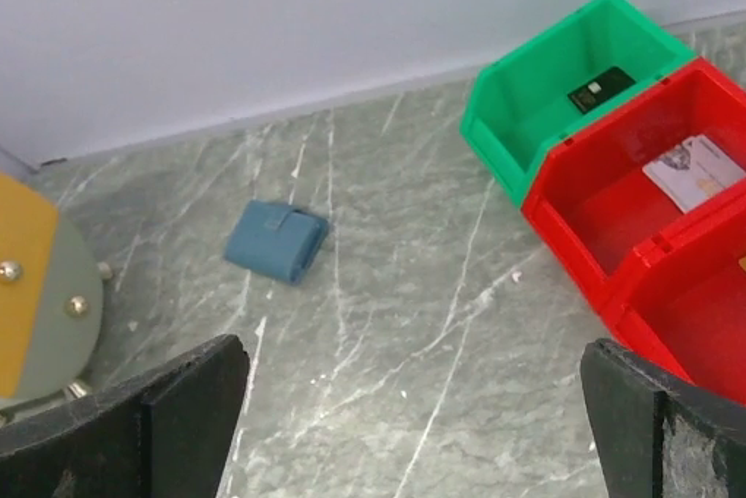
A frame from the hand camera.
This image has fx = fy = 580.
- Could you tell me how far to the left or right the white credit card at (x=695, y=170) is from the fingers?
- 22.2 centimeters to the right
- How far away along the pointing direction is the white credit card at (x=695, y=170) from the gripper fingertips?
- 29.6 centimeters
